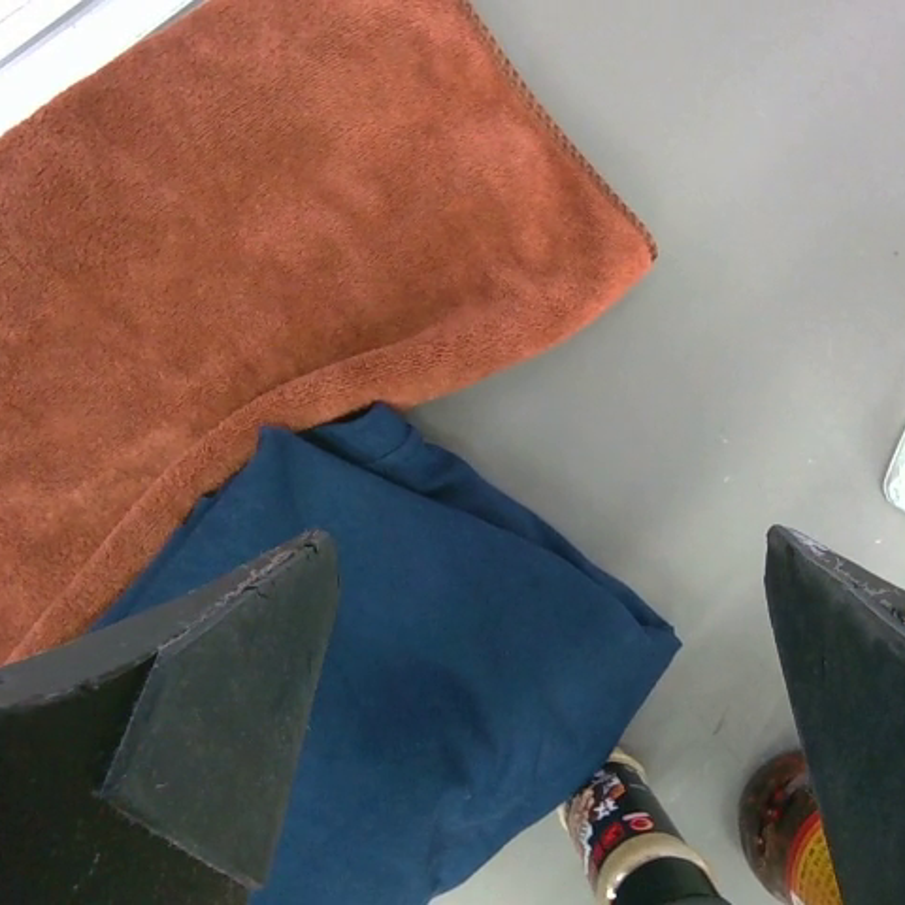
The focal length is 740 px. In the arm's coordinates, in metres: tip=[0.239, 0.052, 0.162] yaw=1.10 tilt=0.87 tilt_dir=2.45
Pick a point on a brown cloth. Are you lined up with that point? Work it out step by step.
Brown cloth: at (304, 212)
Going straight down, the gripper lands at: (464, 496)
Offset right in the picture ~ -0.056 m
Offset up in the picture ~ 0.103 m
Picture right, in the arm's axes = (cos(yaw), sin(yaw)) = (cos(1.10), sin(1.10)) = (0.454, 0.891)
Picture up, in the arm's axes = (-sin(yaw), cos(yaw)) = (-0.891, 0.454)
Move = offset right * picture right + offset up * picture up = -0.056 * (0.454, 0.891) + 0.103 * (-0.891, 0.454) = (-0.117, -0.003) m
Target = tip + move = (0.239, 0.052) + (-0.117, -0.003) = (0.122, 0.049) m
Distance to move = sqrt((-0.117)**2 + (-0.003)**2) = 0.117 m
Lined up (within 0.02 m)? 0.117 >= 0.02, so no
